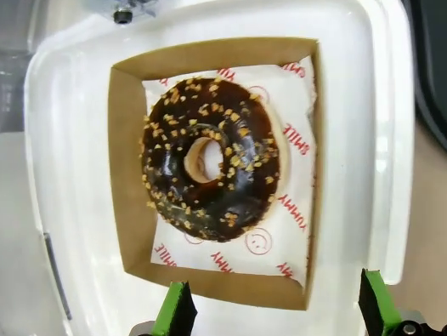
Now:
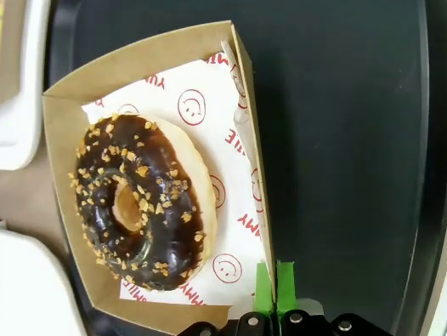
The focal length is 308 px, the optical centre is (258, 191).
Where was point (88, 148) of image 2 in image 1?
moved
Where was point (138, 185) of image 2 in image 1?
moved
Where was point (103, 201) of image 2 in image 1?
moved
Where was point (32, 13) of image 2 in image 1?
out of view
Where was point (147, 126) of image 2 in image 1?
moved
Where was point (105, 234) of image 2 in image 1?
moved
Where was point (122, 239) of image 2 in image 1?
moved
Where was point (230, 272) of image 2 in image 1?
moved
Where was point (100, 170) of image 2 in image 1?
moved
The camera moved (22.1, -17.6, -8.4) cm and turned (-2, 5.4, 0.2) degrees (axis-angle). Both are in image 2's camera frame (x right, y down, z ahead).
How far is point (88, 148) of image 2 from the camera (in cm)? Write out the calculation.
Same point in image 1: it moved, so can't triangulate
Depth by eye: about 13.1 cm
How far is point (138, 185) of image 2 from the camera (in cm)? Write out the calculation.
Same point in image 1: it moved, so can't triangulate
Depth by eye: about 12.3 cm
